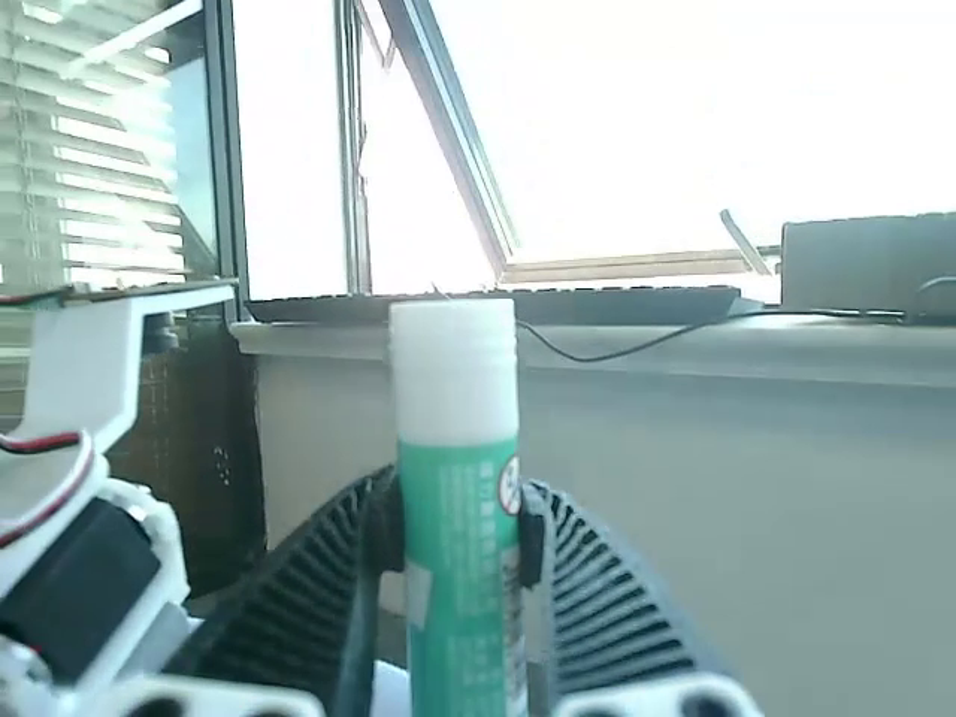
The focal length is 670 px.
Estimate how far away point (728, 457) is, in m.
0.436
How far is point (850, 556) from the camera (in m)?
0.400
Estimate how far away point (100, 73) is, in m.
0.655
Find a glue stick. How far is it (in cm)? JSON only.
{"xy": [457, 492], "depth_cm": 11.4}
